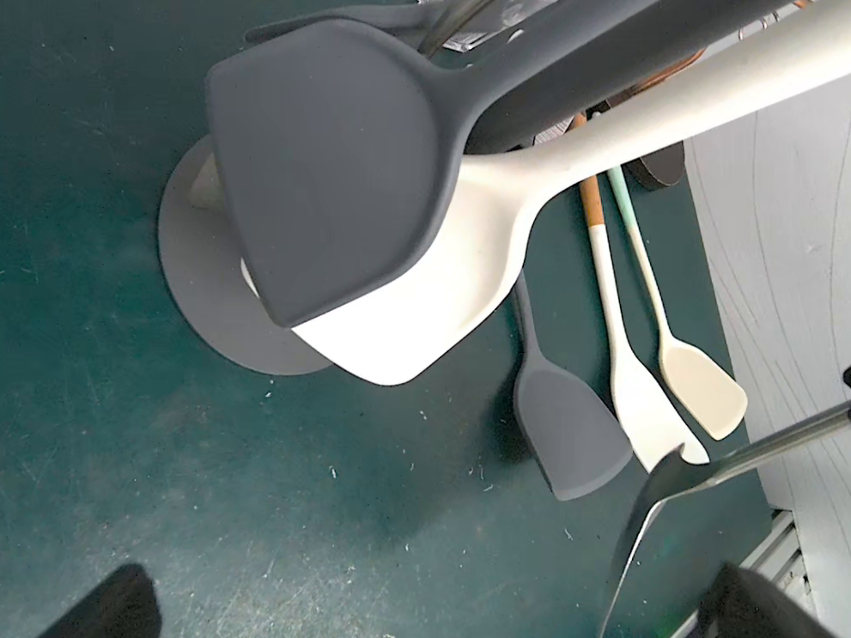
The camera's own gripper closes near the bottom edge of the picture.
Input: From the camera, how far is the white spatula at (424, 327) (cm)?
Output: 21.4 centimeters
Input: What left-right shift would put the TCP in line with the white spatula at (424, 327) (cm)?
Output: left by 0.4 centimeters
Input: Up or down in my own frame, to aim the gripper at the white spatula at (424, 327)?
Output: down
